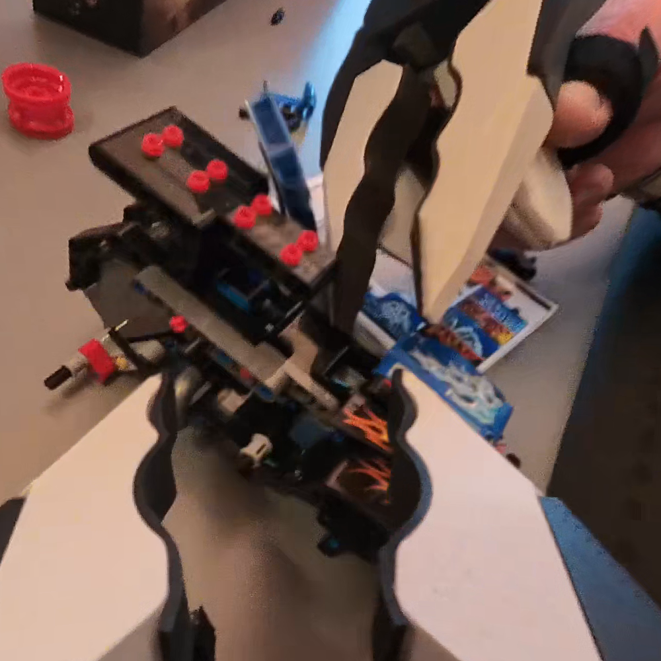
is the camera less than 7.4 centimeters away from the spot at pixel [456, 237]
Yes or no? No
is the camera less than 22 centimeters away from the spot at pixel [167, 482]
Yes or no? Yes
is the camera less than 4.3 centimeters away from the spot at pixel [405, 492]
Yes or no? No
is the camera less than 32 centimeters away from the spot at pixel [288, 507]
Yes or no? Yes
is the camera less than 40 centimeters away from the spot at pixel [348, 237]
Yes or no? Yes
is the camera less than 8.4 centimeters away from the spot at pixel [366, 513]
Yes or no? No
